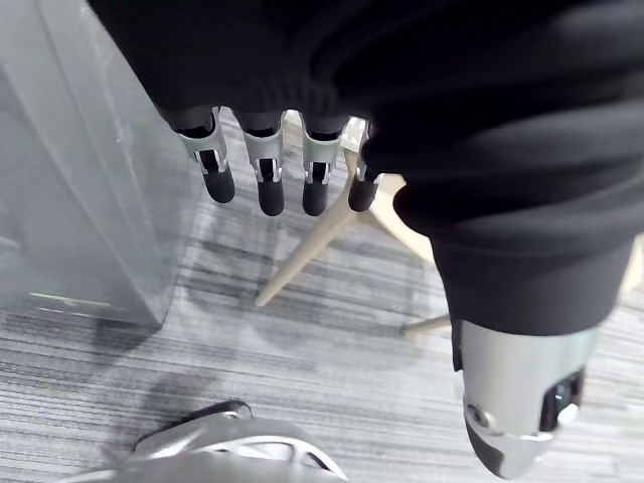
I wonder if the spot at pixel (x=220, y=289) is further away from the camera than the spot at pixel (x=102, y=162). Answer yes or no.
yes
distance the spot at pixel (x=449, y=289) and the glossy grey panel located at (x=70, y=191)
about 8.8 in
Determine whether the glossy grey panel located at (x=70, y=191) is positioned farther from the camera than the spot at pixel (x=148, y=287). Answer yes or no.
no
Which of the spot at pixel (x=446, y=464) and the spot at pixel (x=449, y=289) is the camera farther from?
the spot at pixel (x=446, y=464)
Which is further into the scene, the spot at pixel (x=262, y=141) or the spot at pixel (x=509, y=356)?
the spot at pixel (x=262, y=141)
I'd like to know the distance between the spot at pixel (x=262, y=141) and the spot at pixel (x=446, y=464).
about 29.8 in
